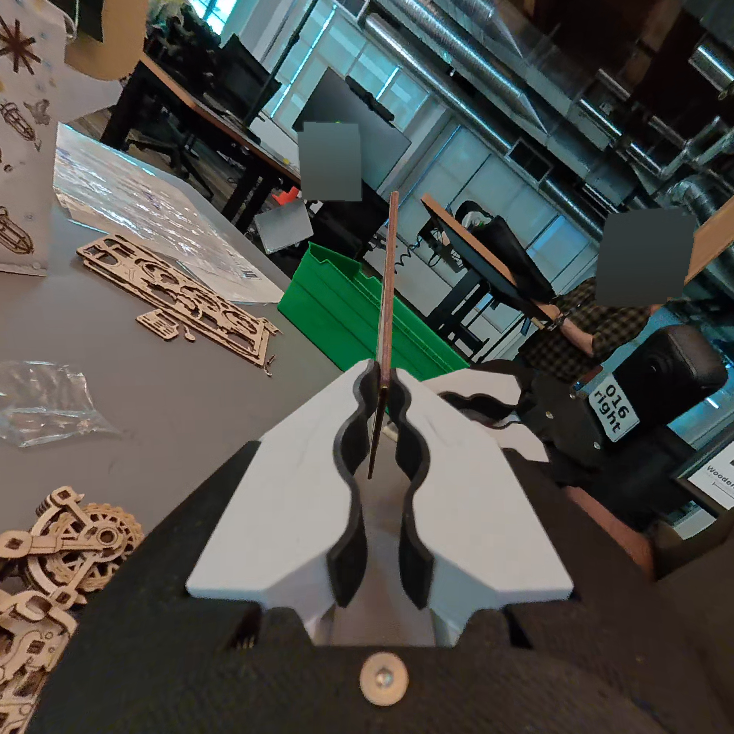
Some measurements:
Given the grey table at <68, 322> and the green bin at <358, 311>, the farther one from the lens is the green bin.
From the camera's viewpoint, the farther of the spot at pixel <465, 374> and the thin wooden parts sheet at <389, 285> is the spot at pixel <465, 374>.
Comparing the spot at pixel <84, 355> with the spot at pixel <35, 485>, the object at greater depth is the spot at pixel <84, 355>.
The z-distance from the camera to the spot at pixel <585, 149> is 4575 millimetres.
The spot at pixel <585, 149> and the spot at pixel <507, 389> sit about 5478 millimetres from each other.
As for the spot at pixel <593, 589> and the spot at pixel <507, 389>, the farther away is the spot at pixel <507, 389>.
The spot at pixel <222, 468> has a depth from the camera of 88 millimetres.
